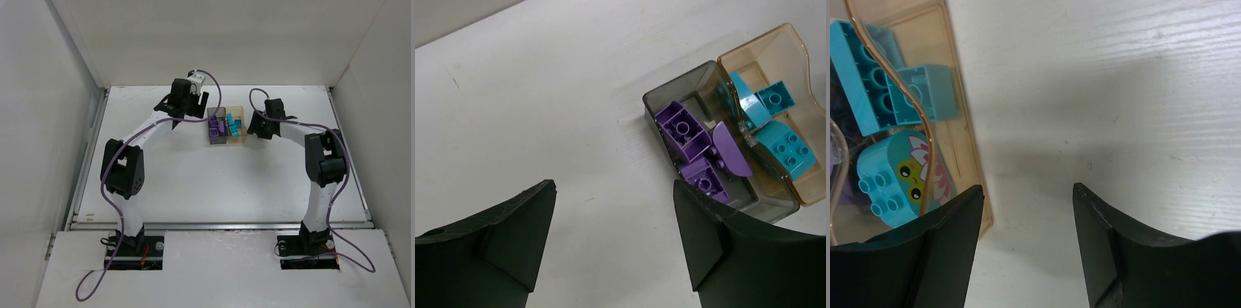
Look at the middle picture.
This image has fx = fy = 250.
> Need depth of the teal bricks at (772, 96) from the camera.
0.275 metres
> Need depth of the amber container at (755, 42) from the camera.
0.261 metres
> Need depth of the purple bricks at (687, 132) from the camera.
0.258 metres
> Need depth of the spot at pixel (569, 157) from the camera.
0.302 metres
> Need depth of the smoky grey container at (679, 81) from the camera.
0.246 metres
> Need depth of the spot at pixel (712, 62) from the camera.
0.237 metres
